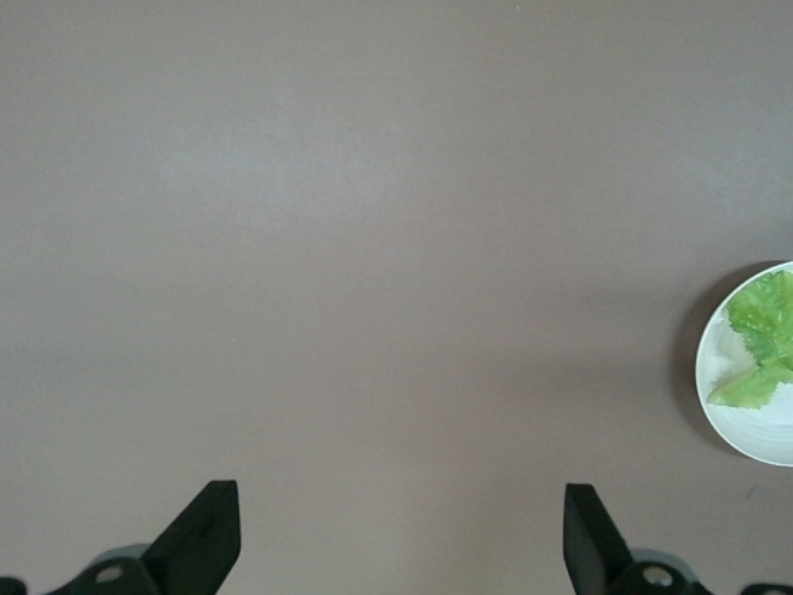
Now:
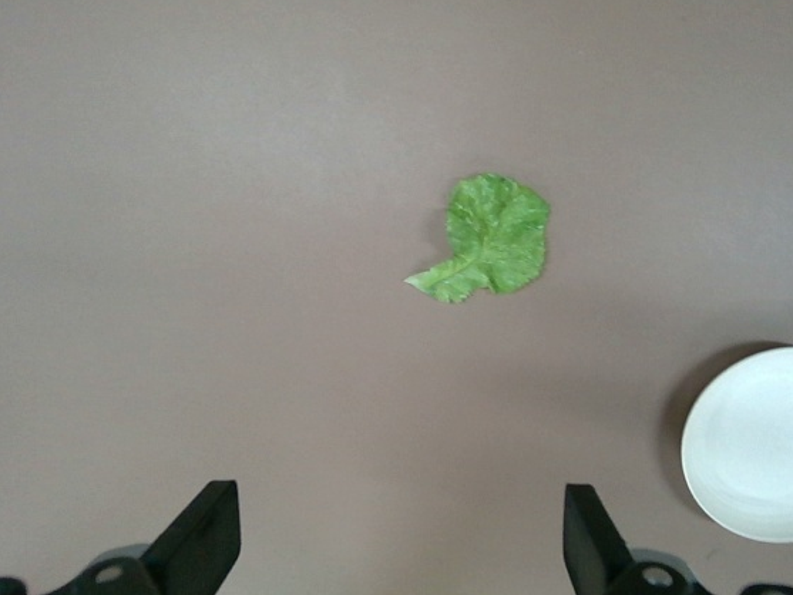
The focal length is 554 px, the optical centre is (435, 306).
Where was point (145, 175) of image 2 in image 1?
[113, 212]
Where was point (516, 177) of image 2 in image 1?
[478, 144]
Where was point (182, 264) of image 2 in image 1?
[165, 293]
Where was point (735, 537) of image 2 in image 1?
[771, 469]
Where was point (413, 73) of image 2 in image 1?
[356, 60]
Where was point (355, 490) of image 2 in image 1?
[376, 490]
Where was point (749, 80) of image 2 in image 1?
[692, 2]
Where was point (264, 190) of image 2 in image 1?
[231, 204]
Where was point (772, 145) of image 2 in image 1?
[728, 63]
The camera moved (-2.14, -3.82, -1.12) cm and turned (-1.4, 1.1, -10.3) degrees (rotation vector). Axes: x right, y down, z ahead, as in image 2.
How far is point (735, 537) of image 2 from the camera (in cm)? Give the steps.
Match in image 1: (771, 469)
Lens distortion: small
Corrected for the turn = (771, 469) rotated by (1.4, -1.1, 10.3) degrees = (722, 508)
Disparity in y = 508 − 537 = -29 px
Pixels from centre = 508 − 306 = 202 px
Depth = (focal length × move down − pixels from centre × move ahead) ÷ disparity = (554 × (-3.82) − 202 × (-1.12)) ÷ (-29) = (-2116.28 − (-226.24)) ÷ (-29) = -1890.04 ÷ (-29) = 65.2 cm
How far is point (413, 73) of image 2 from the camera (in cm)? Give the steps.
Match in image 1: (356, 60)
Lens distortion: small
Corrected for the turn = (356, 60) rotated by (1.4, -1.1, 10.3) degrees = (391, 32)
Disparity in y = 32 − 73 = -41 px
Pixels from centre = 32 − 306 = -274 px
Depth = (focal length × move down − pixels from centre × move ahead) ÷ disparity = (554 × (-3.82) − (-274) × (-1.12)) ÷ (-41) = (-2116.28 − 306.88) ÷ (-41) = -2423.16 ÷ (-41) = 59.1 cm
